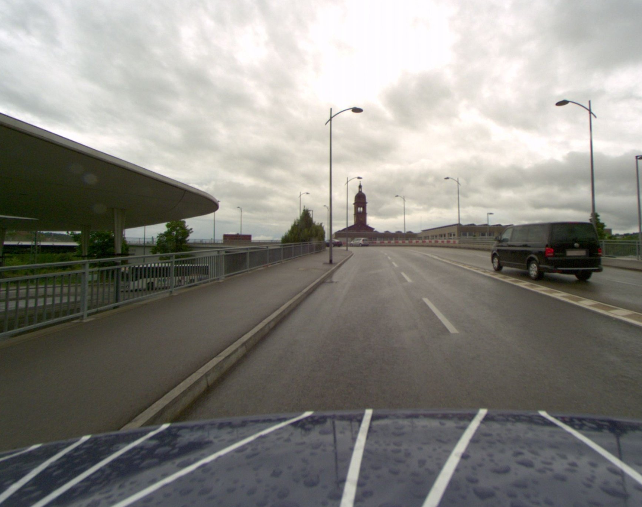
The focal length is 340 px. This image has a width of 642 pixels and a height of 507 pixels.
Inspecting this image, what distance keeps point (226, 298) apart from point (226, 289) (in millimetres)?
1530

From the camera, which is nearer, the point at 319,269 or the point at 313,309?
the point at 313,309

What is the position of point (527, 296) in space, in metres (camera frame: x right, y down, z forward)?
(5.29, 1.10, 8.00)

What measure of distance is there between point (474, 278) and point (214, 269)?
869 centimetres

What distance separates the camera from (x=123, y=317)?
23.7 ft

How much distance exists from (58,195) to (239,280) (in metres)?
10.9

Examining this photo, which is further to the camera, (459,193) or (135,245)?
(135,245)

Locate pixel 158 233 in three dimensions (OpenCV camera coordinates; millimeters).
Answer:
(-26526, -3446, 61340)

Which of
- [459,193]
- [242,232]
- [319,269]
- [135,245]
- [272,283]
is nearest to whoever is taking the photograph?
[272,283]

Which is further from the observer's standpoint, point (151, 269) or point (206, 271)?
point (206, 271)

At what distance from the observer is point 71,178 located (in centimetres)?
1448

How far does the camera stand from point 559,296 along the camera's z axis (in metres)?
8.04

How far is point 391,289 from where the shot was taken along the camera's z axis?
1034 cm

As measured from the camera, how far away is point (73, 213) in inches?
949

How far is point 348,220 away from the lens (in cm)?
3904

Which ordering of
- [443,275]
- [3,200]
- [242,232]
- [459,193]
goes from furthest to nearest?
[242,232], [459,193], [3,200], [443,275]

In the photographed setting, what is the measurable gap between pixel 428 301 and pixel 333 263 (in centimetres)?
1112

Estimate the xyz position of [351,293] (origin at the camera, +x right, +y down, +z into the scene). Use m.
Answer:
(0.98, 1.18, 10.02)

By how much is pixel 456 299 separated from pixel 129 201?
680 inches

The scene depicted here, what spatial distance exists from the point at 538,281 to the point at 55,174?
58.3ft

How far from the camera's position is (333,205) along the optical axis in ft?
60.5

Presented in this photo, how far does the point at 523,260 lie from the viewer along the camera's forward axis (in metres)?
11.0

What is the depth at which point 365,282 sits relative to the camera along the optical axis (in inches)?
481
